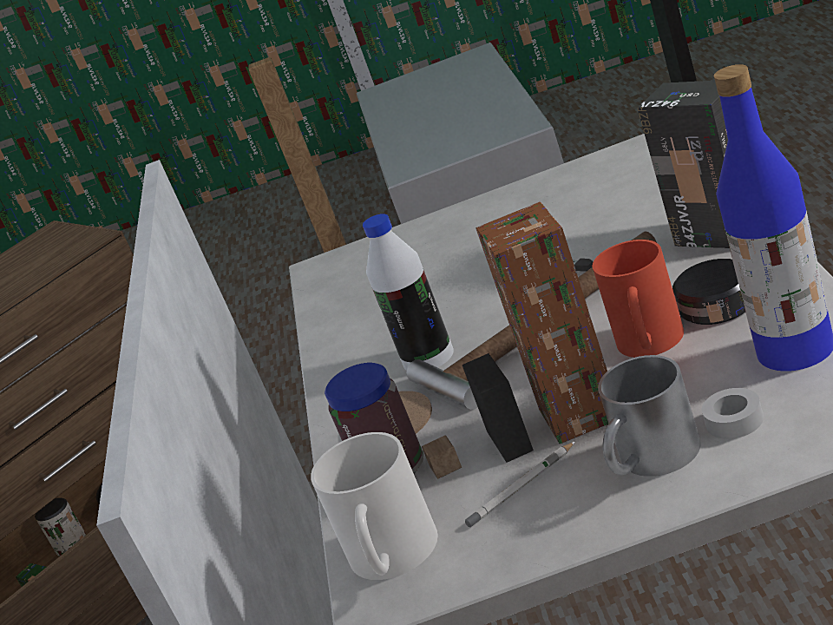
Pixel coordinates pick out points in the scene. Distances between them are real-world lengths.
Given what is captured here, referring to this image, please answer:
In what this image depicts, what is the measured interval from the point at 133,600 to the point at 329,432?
148.9cm

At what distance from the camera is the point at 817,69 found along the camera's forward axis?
4.12 metres

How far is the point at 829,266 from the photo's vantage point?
3128 mm

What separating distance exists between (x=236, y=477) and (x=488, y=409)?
0.40 meters

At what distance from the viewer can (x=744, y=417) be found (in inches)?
48.09

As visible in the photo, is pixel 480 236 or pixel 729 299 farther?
pixel 729 299

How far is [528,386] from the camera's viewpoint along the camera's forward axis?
1423 millimetres

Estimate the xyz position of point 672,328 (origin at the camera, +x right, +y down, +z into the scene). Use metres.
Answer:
(0.267, 0.017, 1.389)

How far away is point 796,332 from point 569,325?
0.22 m

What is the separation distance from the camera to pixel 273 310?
3928 millimetres

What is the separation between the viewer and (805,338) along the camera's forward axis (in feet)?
4.17

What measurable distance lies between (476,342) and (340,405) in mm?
284

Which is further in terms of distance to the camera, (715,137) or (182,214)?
(182,214)

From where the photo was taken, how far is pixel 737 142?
1203mm

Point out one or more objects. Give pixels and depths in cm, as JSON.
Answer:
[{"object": "bottle", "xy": [769, 237], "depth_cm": 122.1}, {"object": "box", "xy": [547, 318], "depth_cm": 125.2}]

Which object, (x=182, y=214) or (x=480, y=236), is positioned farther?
(x=182, y=214)

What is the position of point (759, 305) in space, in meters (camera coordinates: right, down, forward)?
(0.327, -0.006, 1.267)

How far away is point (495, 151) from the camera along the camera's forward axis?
3495mm
